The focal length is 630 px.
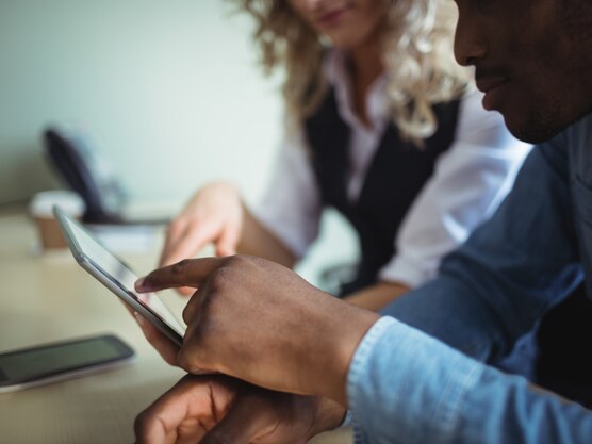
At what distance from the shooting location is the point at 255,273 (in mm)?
518

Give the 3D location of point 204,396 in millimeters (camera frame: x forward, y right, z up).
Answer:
(524, -75, -144)

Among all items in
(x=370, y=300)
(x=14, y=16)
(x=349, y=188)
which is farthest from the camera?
(x=14, y=16)

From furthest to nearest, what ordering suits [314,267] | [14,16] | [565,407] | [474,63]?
[314,267], [14,16], [474,63], [565,407]

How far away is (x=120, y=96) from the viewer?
1.70m

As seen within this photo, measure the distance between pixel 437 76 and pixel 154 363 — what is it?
0.65 m

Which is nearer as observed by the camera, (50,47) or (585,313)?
(585,313)

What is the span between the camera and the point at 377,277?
4.08ft

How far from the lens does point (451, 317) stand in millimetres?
760

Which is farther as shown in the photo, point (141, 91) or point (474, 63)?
point (141, 91)

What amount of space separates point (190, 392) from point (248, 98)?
141 cm

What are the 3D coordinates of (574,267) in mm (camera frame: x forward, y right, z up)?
(832, 366, -60)

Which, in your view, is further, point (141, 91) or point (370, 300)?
point (141, 91)

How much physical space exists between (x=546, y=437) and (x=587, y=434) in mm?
27

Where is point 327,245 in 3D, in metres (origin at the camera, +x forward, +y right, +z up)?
(2.03, 0.10, -0.08)

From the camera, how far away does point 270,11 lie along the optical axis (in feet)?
4.17

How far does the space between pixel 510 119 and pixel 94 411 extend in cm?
50

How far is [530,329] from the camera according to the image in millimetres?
812

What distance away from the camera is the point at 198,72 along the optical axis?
1758mm

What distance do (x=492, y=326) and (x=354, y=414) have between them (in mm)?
375

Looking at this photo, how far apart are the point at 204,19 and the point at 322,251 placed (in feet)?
2.58

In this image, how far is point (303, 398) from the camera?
1.81 ft

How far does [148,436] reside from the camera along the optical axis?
49 centimetres
